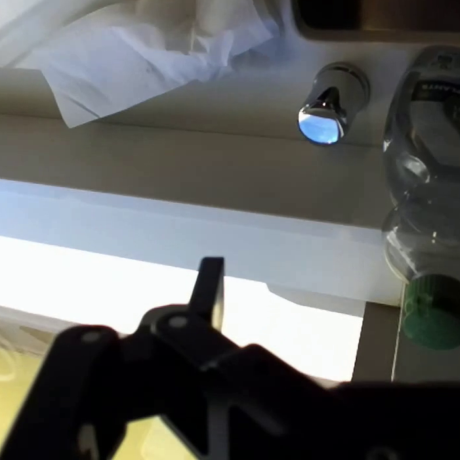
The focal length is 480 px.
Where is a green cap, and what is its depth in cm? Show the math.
Location: (438, 296)
Edges: (432, 348), (441, 275)
Apparent span = sqrt((441 - 432)^2 + (348 - 275)^2) = 74 px
Physical span: about 3.4 cm
Distance from the camera = focal length * physical span / apparent span = 480 * 3.4 / 74 = 22.1 cm
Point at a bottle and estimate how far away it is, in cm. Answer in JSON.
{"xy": [450, 167], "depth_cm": 25.6}
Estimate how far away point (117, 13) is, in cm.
37.9
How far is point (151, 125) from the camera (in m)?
0.492
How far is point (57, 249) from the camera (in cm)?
57.2
